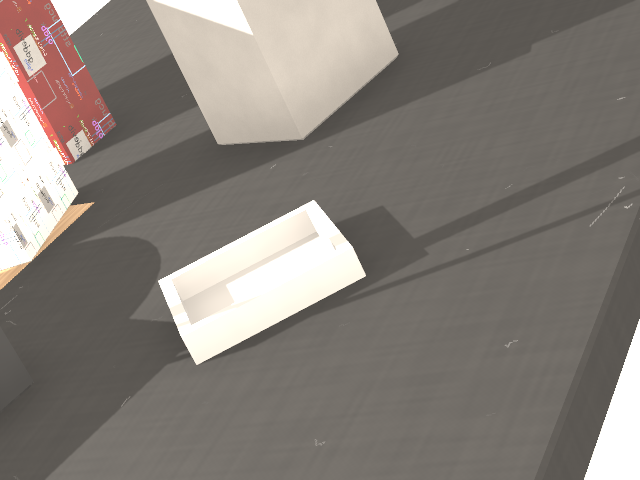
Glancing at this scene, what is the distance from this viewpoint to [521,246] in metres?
0.672

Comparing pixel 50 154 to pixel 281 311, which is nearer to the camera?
pixel 281 311

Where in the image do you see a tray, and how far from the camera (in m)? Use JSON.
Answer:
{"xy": [256, 272], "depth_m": 0.763}

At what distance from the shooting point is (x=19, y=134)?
95.8 centimetres

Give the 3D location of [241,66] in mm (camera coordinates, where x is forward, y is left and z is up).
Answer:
(908, 50, 111)

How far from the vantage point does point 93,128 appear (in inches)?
43.15

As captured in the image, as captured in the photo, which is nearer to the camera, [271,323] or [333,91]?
[271,323]

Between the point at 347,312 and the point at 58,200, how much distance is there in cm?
35.7

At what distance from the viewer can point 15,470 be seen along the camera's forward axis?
2.259 ft

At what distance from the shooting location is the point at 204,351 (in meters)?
0.704

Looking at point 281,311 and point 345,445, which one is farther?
point 281,311

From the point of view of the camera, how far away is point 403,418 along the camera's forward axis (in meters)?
0.587

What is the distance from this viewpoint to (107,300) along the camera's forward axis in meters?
0.822

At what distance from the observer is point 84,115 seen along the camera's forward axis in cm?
109.0

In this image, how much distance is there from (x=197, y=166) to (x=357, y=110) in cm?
11.7

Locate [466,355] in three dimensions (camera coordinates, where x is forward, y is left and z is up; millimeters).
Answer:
(609, -63, -49)

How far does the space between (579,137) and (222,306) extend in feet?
0.680

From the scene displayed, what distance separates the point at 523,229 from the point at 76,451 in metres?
0.239
